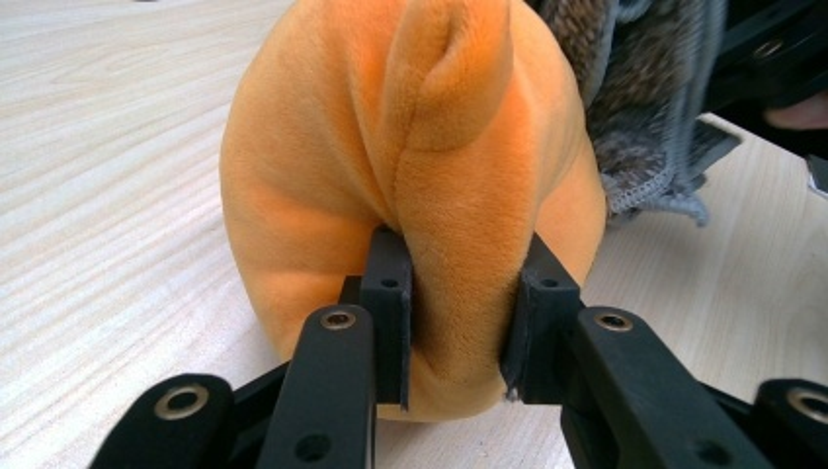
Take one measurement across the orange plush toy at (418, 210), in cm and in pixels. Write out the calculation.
True span ≈ 10.5 cm
Edges: (225, 210), (604, 210)
Span in pixels = 604 − 225 = 379 px
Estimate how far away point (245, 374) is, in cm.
14.5
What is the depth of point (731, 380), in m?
0.181
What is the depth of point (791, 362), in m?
0.193
